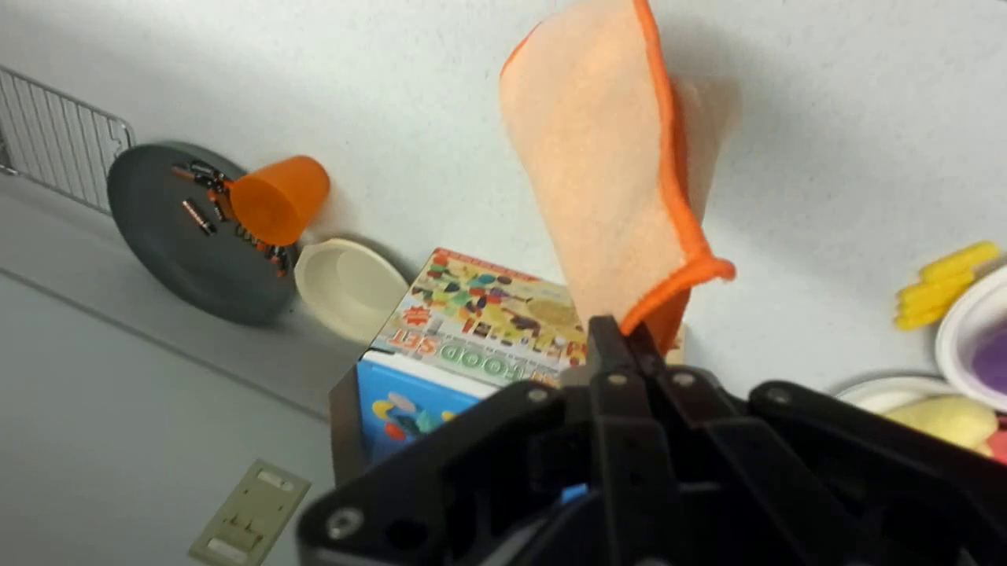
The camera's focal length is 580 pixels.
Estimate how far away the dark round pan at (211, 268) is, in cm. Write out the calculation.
Actual size ≈ 25.9 cm
Opposite edges: (144, 145), (263, 324)
Size in the image = √((263 − 144)² + (324 − 145)²) = 215 px
Depth = focal length × actual size / size in the image = 580 × 25.9 / 215 = 69.9 cm
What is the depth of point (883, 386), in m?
0.566
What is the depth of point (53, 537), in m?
0.580
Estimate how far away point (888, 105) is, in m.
0.430
